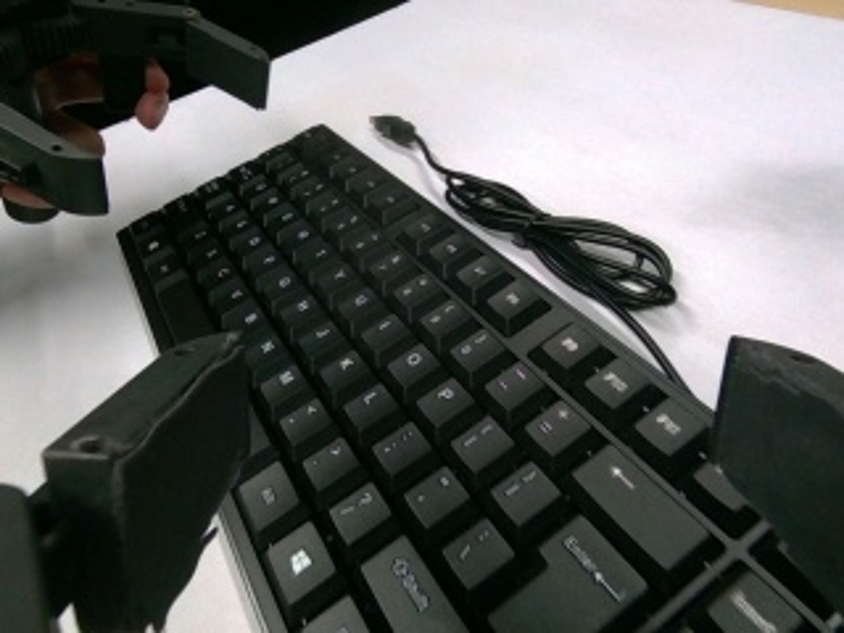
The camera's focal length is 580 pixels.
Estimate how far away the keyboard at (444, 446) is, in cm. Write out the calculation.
True size ≈ 12.8 cm
Endpoints: (243, 570), (619, 340)
Size in the image = √((619 − 243)² + (570 − 340)²) = 441 px
Distance from the camera = focal length × true size ÷ size in the image = 580 × 12.8 ÷ 441 = 16.8 cm
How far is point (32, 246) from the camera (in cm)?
33.7
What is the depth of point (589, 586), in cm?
12.9
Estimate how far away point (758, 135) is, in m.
0.270
